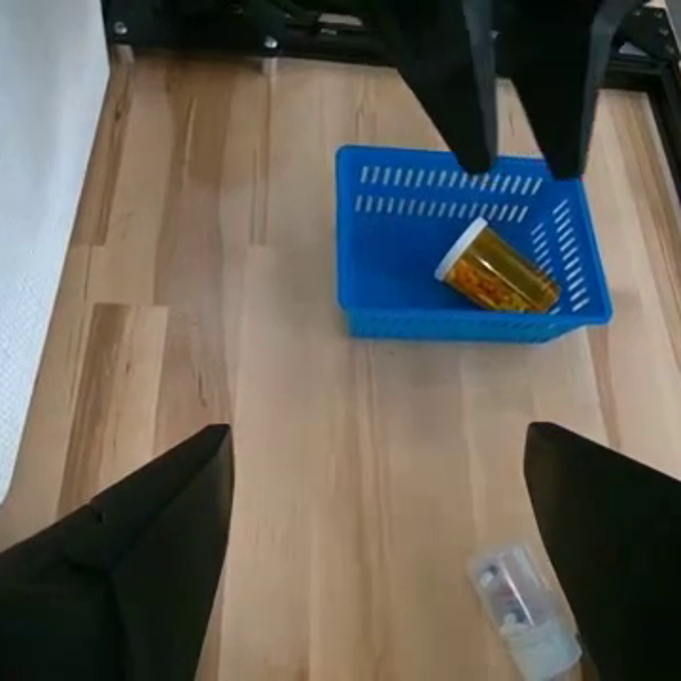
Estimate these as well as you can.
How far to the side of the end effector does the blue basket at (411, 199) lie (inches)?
Right by 1.5 in
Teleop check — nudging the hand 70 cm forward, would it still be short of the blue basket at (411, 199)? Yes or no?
No
